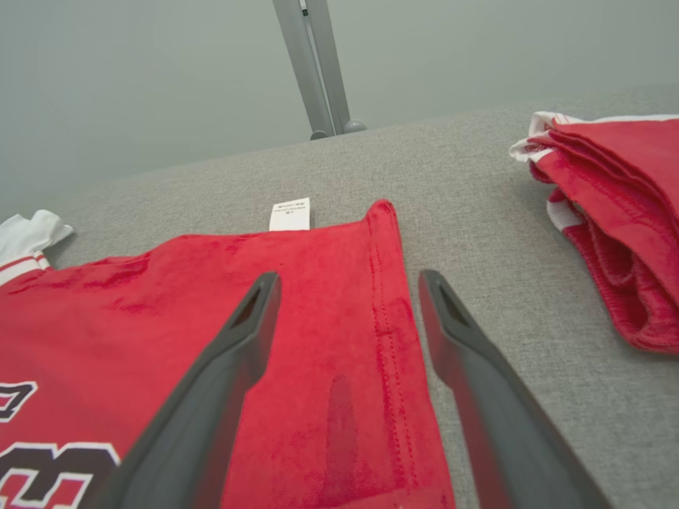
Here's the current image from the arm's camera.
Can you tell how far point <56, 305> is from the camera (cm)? 23.0
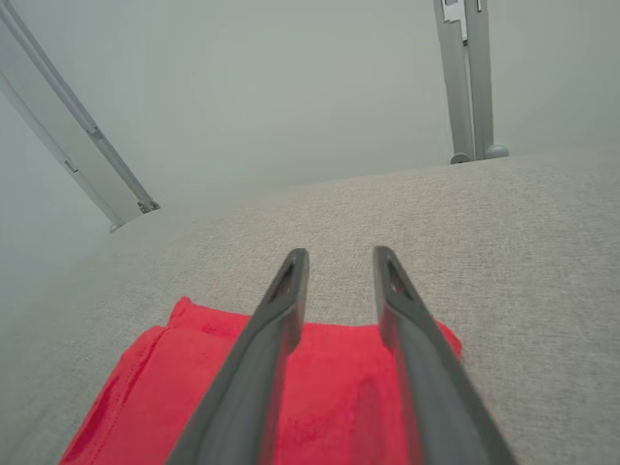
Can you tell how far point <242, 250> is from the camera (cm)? 35.0
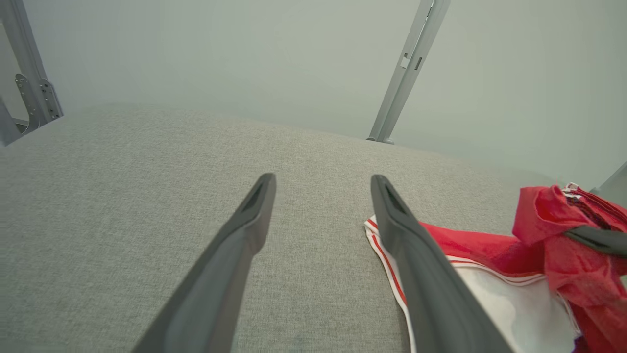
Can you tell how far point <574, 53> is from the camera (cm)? 65.5
